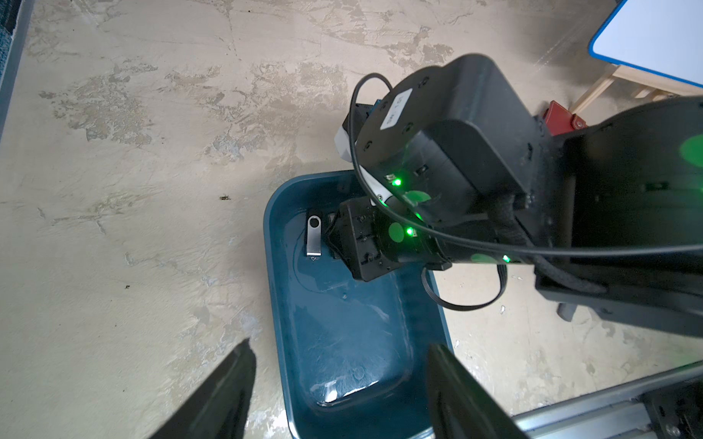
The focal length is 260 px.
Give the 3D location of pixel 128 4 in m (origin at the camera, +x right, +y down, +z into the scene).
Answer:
(-0.323, -0.293, 0.353)

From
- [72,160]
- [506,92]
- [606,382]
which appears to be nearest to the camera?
[506,92]

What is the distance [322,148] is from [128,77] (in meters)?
0.270

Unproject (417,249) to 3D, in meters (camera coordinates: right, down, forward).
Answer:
(0.047, 0.020, 0.189)

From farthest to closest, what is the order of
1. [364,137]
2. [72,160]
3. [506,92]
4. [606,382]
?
[606,382]
[72,160]
[364,137]
[506,92]

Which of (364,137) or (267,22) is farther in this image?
(267,22)

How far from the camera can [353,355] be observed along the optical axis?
294mm

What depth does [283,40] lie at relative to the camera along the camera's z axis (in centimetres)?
38.7

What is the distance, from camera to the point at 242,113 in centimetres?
34.4

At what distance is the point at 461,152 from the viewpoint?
99 millimetres

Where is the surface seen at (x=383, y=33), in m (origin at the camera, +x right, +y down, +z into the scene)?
(0.054, -0.297, 0.429)

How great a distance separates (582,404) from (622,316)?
0.342m

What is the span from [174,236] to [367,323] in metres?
0.242

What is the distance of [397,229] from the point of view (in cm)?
19.7

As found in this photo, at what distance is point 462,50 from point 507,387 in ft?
1.614

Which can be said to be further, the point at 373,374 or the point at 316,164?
the point at 316,164

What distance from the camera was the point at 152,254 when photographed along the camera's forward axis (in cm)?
28.2

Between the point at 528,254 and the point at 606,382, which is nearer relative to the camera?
the point at 528,254

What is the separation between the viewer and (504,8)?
0.508 meters

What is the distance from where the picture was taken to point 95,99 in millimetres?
312

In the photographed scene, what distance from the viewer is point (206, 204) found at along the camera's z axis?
12.05 inches

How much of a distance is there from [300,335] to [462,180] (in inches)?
9.72

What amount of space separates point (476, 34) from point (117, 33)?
0.578m
